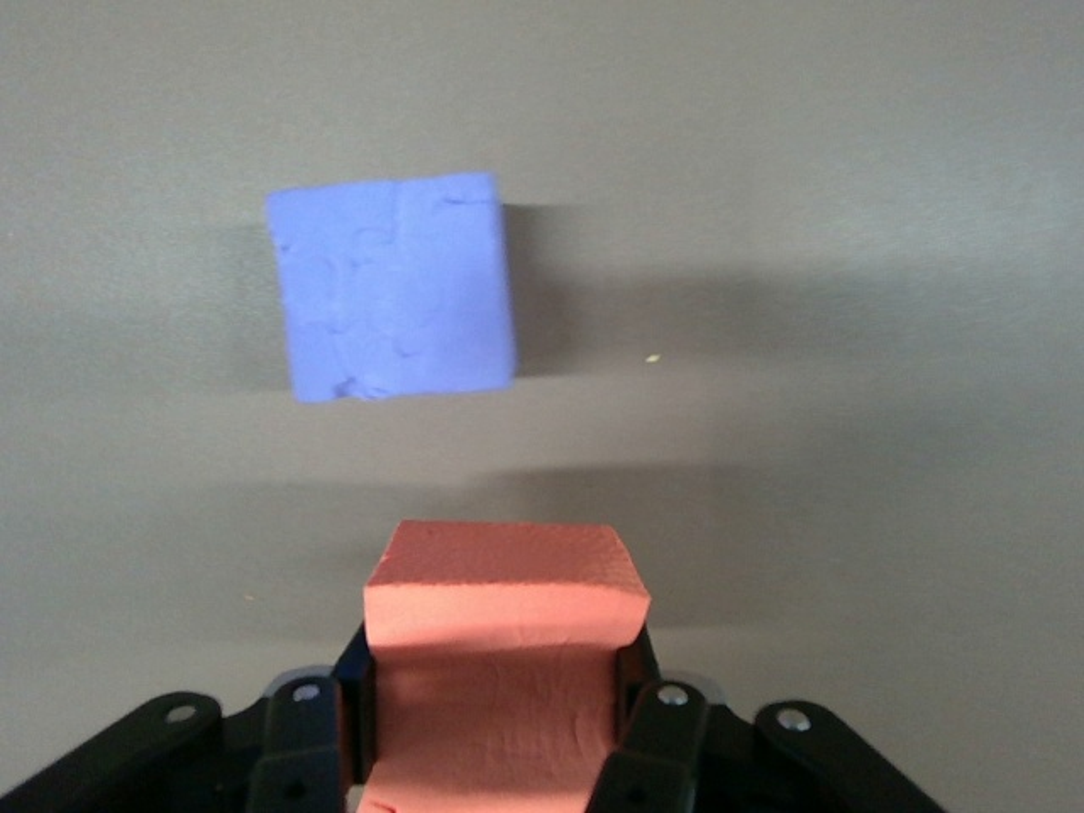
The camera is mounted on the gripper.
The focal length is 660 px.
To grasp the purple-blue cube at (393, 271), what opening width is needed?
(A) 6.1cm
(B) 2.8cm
A
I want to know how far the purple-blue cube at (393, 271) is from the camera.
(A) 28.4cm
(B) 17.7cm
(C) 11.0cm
B
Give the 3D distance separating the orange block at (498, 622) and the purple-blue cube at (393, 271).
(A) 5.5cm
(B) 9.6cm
B
